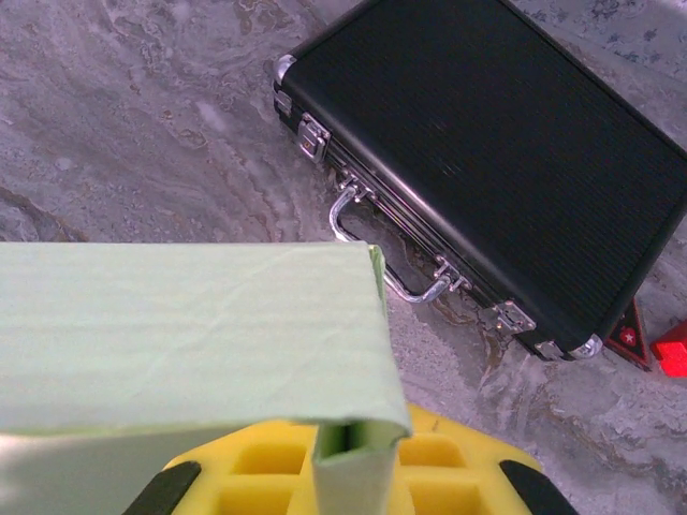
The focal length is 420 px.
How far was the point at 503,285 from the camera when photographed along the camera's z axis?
28.1 cm

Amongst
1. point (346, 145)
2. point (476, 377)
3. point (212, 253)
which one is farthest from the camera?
point (476, 377)

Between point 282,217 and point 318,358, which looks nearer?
point 318,358

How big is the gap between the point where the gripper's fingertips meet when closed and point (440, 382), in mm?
235

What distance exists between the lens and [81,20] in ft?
1.14

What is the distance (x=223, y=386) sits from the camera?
0.07 metres

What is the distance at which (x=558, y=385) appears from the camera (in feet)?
1.07

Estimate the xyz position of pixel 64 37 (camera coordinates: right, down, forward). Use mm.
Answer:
(-229, -181, 340)

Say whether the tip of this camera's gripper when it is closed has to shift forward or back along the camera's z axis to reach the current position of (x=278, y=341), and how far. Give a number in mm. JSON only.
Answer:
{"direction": "back", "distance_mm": 20}

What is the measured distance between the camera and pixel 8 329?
75 mm

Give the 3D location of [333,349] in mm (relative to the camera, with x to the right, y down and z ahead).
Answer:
(-2, 16, 72)

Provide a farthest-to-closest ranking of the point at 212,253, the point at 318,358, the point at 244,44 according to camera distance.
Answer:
the point at 244,44, the point at 212,253, the point at 318,358

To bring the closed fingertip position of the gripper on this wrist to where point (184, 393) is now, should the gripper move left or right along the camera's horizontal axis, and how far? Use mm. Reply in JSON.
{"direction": "left", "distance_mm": 27}

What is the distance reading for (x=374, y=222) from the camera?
13.36 inches

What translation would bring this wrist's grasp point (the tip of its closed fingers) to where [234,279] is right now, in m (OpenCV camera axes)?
(-0.024, -0.031, -0.008)

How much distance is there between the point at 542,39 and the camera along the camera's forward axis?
34.4 cm

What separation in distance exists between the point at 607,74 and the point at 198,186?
434 mm

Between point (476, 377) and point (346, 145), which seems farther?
point (476, 377)

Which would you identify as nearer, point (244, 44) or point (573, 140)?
point (573, 140)

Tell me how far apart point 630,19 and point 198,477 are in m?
0.57

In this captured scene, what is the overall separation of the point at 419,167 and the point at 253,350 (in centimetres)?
23.8

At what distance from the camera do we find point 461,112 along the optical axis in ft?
1.01

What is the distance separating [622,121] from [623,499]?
0.951 ft

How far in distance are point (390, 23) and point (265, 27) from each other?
126mm

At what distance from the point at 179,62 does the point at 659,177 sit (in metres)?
0.40

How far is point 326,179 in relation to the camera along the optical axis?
13.52 inches

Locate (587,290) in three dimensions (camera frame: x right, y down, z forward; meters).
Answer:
(0.164, 0.022, 0.281)
